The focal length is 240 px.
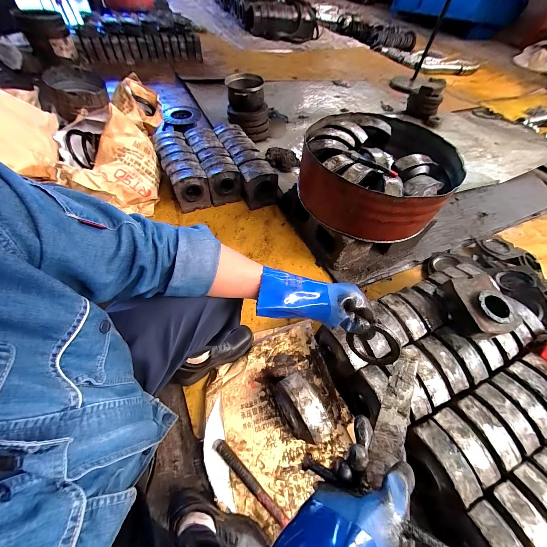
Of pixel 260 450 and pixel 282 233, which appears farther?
pixel 282 233

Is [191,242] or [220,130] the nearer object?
[191,242]

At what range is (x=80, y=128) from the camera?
1.113m

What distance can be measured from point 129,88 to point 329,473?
2.009 metres

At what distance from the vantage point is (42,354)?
0.699 feet

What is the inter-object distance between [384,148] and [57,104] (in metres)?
1.500

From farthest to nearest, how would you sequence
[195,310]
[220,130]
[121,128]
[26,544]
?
[220,130], [121,128], [195,310], [26,544]

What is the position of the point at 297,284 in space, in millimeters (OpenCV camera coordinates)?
(37, 18, 373)

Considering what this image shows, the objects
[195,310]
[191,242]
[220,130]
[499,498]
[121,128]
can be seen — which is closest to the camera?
[191,242]

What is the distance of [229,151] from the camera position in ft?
4.146

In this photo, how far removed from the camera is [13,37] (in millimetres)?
1647

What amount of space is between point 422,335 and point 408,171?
1.793 feet

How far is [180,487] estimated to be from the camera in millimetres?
592

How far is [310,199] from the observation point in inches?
35.80

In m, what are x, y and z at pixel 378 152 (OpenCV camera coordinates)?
(0.378, -0.435, 0.849)

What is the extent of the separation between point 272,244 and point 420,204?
22.80 inches

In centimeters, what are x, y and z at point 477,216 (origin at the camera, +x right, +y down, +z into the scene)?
(106.6, -29.8, 123.0)

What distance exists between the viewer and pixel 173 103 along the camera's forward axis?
206.4 centimetres

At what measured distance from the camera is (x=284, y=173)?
4.499ft

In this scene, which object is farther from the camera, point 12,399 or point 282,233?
point 282,233

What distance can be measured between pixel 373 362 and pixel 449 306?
0.477 metres

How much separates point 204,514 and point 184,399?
263 mm

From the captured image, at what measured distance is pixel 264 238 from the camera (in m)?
1.095
